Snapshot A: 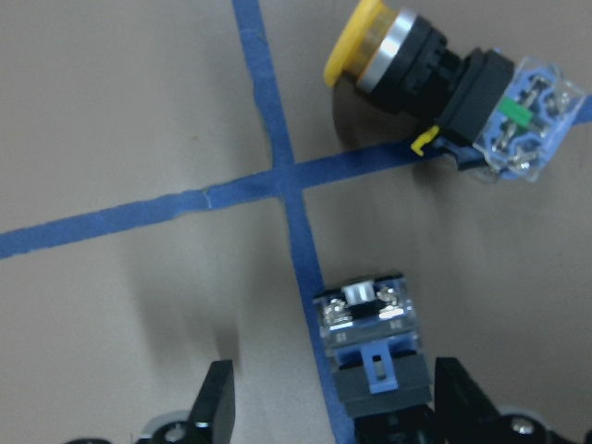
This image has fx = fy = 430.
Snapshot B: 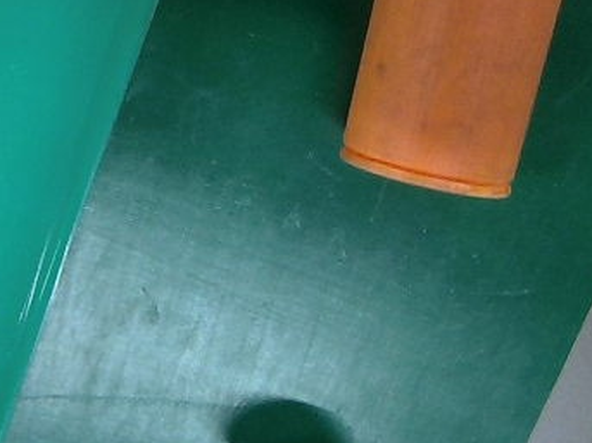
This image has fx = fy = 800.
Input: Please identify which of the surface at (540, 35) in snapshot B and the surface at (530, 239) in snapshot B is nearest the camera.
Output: the surface at (540, 35) in snapshot B
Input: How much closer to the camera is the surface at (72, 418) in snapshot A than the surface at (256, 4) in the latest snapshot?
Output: 1.6 inches
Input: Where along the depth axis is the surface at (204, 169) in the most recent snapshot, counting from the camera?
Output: 8.7 inches
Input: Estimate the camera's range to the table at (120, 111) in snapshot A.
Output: 6.6 inches
